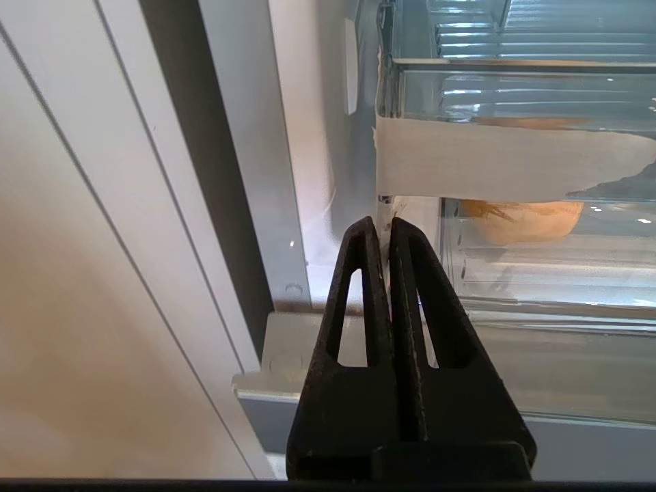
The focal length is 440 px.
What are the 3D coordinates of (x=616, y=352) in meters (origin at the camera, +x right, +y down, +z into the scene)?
(0.156, 0.058, 0.234)

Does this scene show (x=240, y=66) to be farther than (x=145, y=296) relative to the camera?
No

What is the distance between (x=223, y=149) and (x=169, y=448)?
0.55 m

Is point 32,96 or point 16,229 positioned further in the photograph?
point 16,229

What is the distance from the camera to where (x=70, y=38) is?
0.666ft

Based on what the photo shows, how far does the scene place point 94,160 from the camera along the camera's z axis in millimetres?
259

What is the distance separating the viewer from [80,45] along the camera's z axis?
0.20 metres

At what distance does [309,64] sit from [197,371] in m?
0.36

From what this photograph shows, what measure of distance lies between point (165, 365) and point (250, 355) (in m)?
0.10

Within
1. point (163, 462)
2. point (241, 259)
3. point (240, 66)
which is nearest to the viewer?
point (240, 66)

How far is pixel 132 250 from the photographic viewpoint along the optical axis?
318 millimetres

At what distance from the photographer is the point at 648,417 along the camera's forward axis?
219 millimetres

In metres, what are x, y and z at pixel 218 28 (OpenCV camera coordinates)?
(-0.042, -0.084, 0.173)

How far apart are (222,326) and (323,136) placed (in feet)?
0.76

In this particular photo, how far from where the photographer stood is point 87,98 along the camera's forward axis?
22.7 cm

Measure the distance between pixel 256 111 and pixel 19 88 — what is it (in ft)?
0.42

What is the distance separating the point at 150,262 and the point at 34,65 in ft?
0.48

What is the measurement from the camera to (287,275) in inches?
11.04

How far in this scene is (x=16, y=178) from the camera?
27.9 centimetres

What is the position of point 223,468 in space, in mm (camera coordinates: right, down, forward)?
(-164, 347, 696)

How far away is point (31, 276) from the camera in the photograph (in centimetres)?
35.9

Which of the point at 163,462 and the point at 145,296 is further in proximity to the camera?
the point at 163,462

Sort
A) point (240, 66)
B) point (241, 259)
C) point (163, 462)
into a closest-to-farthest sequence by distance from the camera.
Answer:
point (240, 66) → point (241, 259) → point (163, 462)
